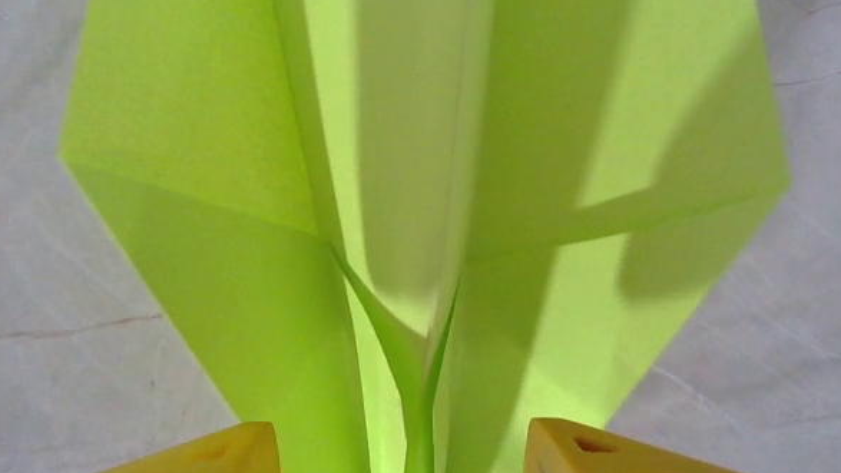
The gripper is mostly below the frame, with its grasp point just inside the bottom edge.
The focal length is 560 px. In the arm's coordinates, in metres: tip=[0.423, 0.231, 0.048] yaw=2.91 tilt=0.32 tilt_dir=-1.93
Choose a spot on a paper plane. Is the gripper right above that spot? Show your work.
Paper plane: pixel (413, 109)
Going straight down, the gripper lands at: (396, 405)
Error right in the picture ≈ 0.004 m
Error up in the picture ≈ 0.056 m
Picture right, in the arm's axes = (cos(yaw), sin(yaw)) = (cos(2.91), sin(2.91)) = (-0.973, 0.230)
Picture up, in the arm's axes = (-sin(yaw), cos(yaw)) = (-0.230, -0.973)
Move = error right · picture right + error up · picture up = 0.004 · (-0.973, 0.230) + 0.056 · (-0.230, -0.973) = (-0.017, -0.054) m
New position = tip + move = (0.423, 0.231) + (-0.017, -0.054) = (0.406, 0.177) m
Distance to move = √((-0.017)² + (-0.054)²) = 0.057 m
Lined up (within 0.02 m)? 0.057 ≥ 0.02, so no
